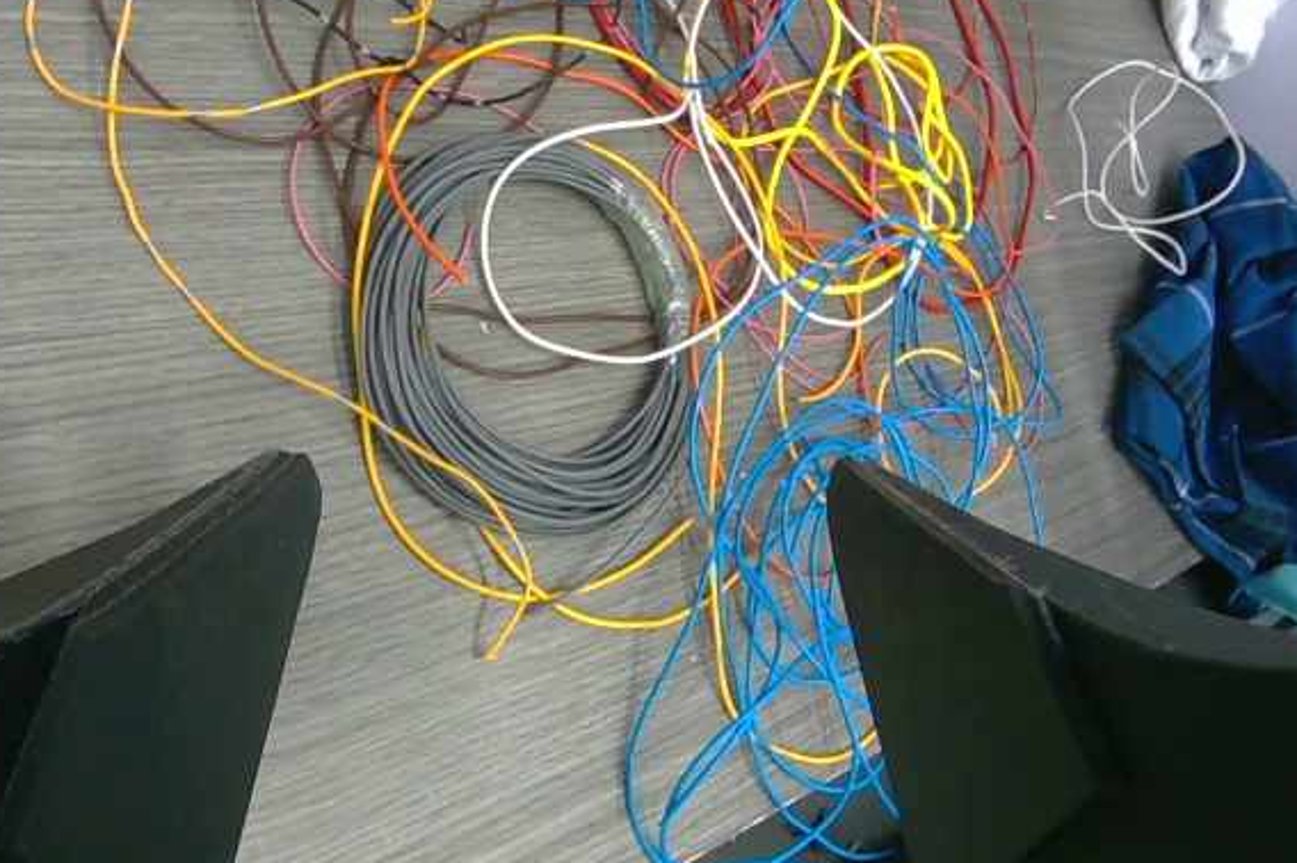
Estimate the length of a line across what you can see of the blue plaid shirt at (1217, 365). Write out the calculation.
Actual size ≈ 19.7 cm
Endpoints: (1217, 208), (1217, 558)
Size in pixels = 558 − 208 = 350 px
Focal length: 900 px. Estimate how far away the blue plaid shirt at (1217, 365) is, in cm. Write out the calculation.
Depth = focal length × actual size ÷ size in pixels = 900 × 19.7 ÷ 350 = 50.7 cm
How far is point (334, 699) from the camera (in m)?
0.223
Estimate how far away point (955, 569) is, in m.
0.101
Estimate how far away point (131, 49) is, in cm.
22.5
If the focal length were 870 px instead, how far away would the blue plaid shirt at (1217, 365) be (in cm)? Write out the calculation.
Depth = focal length × actual size ÷ size in pixels = 870 × 19.7 ÷ 350 = 49.0 cm
